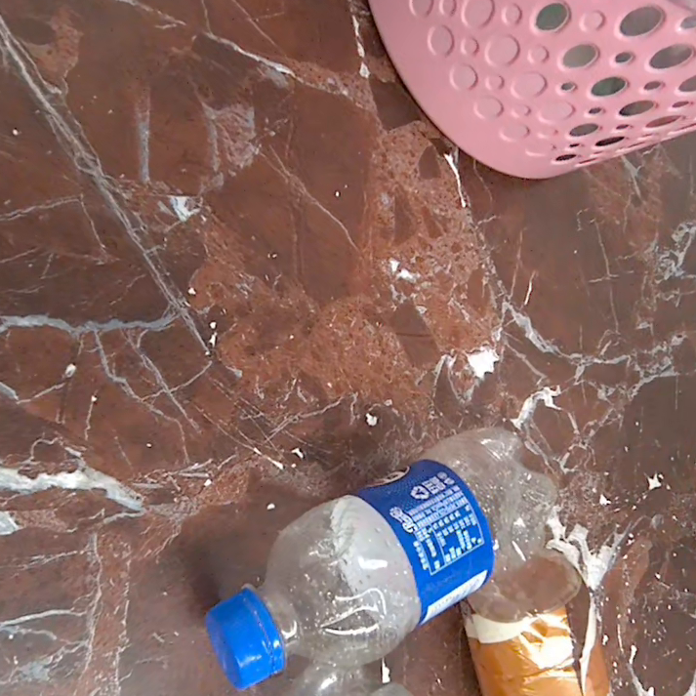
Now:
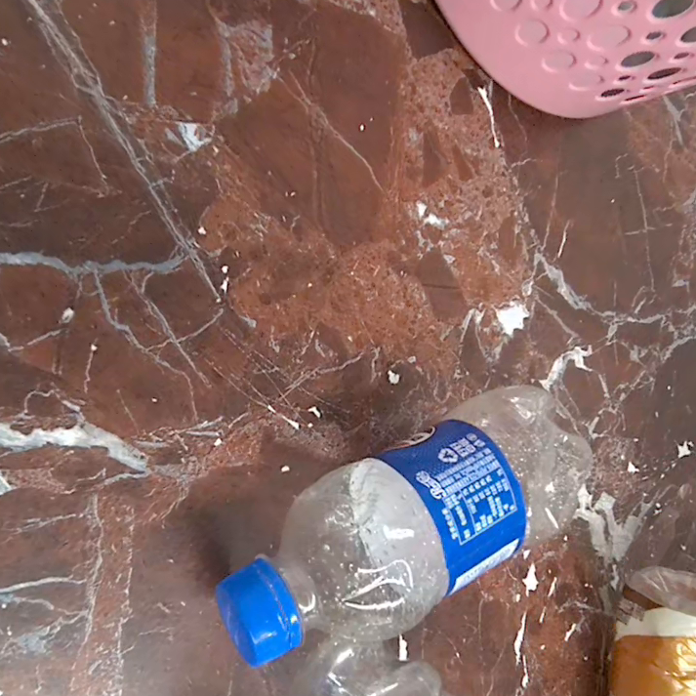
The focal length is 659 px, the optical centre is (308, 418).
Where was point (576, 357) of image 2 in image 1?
[545, 397]
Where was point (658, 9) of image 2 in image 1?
[596, 89]
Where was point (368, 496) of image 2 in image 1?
[345, 530]
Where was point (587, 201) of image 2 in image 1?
[551, 253]
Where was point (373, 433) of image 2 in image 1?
[353, 472]
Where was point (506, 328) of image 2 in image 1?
[477, 371]
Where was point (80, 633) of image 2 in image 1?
[81, 661]
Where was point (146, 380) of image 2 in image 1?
[142, 427]
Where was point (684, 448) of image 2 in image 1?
[655, 480]
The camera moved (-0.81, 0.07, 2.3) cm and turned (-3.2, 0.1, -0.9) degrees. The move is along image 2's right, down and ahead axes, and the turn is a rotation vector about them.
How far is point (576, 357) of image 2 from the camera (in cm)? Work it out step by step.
In image 1: (545, 397)
Lens distortion: small
Corrected for the turn = (545, 397) rotated by (3.2, -0.1, 0.9) degrees = (545, 364)
Parallax in x = 545 − 576 = -31 px
Pixels from centre = 545 − 308 = 237 px
Depth = (focal length × move right − pixels from centre × move ahead) ÷ parallax = (659 × (-0.81) − 237 × 2.3) ÷ (-31) = (-533.79 − 545.1) ÷ (-31) = -1078.89 ÷ (-31) = 34.8 cm
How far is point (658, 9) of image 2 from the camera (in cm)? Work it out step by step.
In image 1: (596, 89)
Lens distortion: small, but non-square pixels can throw off triangulation
Estimated depth ≈ 24.0 cm
